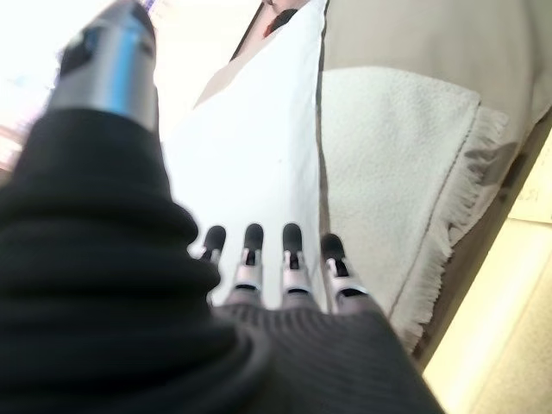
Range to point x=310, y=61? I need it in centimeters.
72.7 cm
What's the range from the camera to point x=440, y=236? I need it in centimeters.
46.6 cm
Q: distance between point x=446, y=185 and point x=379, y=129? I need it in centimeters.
15.0 cm
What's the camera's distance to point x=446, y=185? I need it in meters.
0.471 m
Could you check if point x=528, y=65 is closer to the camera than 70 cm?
yes
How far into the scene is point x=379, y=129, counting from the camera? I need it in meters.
0.520 m
